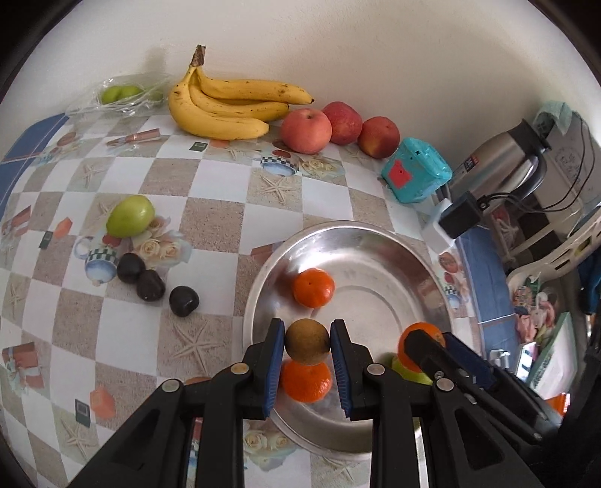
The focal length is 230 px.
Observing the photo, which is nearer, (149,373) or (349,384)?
(349,384)

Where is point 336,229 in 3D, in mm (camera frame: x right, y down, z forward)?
(33, -35, 230)

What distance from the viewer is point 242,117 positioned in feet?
0.91

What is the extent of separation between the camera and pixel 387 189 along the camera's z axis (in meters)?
0.34

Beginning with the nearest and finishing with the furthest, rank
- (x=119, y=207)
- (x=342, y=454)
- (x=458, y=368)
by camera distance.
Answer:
(x=458, y=368) → (x=342, y=454) → (x=119, y=207)

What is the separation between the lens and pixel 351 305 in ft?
0.77

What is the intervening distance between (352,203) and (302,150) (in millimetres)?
104

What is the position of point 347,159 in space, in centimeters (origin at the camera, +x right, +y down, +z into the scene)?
(7.0, -17.1, 34.5)

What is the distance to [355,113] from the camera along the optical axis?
1.062 feet

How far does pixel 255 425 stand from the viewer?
0.517 ft

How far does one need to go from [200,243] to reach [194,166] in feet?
0.36

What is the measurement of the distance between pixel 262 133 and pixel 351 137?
0.15m

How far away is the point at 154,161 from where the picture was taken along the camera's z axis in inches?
9.05

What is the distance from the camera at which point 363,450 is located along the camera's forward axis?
14.5cm

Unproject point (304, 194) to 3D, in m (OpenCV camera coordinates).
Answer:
(0.000, -0.087, 0.277)

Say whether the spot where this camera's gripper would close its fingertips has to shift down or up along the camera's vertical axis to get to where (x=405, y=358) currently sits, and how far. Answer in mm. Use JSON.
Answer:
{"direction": "down", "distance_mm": 32}

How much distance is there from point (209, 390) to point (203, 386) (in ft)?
0.03

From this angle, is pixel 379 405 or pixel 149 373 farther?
pixel 149 373

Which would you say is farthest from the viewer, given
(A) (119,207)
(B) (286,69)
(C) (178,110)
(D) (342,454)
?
(B) (286,69)

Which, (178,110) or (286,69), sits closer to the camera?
(178,110)

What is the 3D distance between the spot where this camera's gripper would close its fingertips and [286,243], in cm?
9.1

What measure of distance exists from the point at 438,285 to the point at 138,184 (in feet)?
1.25

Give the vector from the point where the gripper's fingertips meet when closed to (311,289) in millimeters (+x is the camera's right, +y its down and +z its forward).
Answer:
(7, -13, 68)

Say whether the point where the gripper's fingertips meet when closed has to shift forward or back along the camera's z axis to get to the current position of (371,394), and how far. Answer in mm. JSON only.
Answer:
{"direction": "back", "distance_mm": 63}

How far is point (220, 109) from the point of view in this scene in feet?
0.89

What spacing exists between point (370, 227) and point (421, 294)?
4.17 inches

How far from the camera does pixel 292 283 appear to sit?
219 mm
